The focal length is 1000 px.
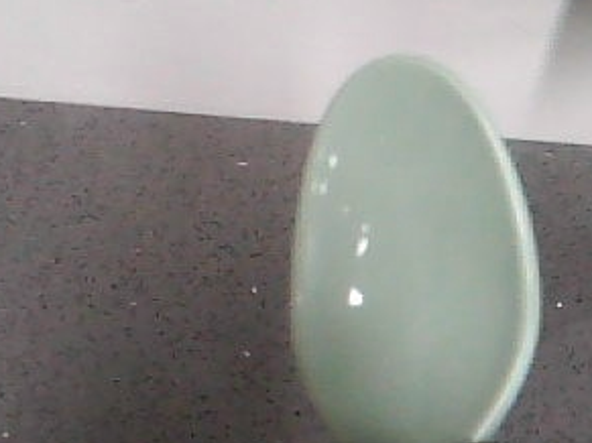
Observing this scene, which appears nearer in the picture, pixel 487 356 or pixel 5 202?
pixel 487 356

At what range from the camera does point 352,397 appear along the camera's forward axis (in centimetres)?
12.2

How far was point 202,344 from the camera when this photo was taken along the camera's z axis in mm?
459

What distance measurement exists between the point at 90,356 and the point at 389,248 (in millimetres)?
337

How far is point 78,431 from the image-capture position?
42.5cm

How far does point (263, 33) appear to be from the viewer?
1.696ft

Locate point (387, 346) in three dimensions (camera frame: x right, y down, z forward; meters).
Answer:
(0.011, 0.016, 0.126)

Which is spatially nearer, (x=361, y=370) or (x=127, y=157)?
(x=361, y=370)

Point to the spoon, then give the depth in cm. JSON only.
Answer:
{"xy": [413, 281], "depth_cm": 13.0}

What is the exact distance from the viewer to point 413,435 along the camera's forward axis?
0.374 ft

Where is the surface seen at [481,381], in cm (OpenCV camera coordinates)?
(2.1, 1.9, 11.5)

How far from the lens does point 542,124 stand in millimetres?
561

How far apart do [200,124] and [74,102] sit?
6.6 cm

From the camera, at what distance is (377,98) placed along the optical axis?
0.495ft

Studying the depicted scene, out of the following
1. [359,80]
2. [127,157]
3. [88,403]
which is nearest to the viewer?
[359,80]

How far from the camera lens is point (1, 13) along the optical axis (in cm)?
51.0

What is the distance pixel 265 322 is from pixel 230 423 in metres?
0.057

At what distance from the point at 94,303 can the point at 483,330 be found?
372mm
